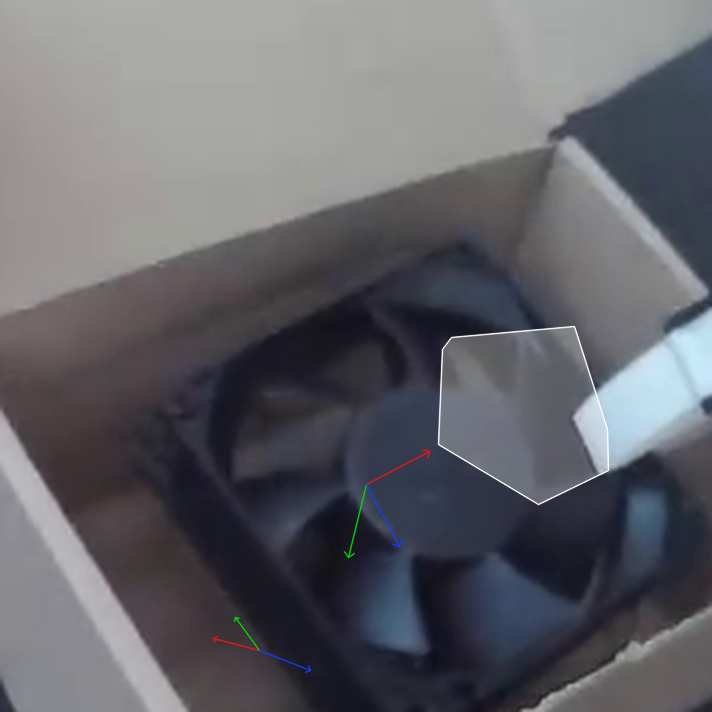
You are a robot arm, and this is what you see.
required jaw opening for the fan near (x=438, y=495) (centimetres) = 9.6
